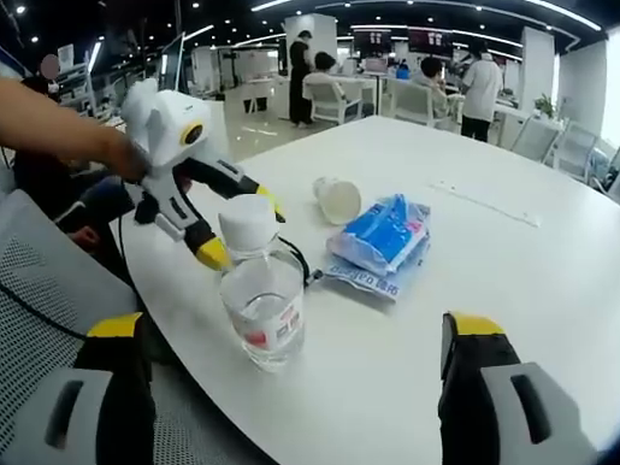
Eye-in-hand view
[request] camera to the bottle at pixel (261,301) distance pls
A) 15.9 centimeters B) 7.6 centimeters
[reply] A)
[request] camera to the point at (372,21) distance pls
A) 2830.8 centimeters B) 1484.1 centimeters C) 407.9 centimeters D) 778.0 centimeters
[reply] C)
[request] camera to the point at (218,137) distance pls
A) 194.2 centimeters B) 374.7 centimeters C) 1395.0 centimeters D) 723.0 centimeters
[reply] A)
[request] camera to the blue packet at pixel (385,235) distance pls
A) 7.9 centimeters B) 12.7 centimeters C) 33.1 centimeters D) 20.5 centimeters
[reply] C)
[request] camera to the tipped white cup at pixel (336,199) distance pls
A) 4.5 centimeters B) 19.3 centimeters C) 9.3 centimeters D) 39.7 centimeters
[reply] D)
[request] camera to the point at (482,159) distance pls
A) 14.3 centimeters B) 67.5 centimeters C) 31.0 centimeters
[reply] B)
